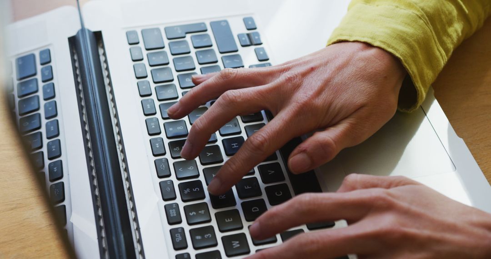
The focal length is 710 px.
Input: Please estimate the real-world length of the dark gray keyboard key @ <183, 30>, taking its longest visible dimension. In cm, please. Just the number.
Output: 3.3
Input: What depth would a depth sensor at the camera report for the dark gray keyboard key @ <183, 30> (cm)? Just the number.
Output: 57.2
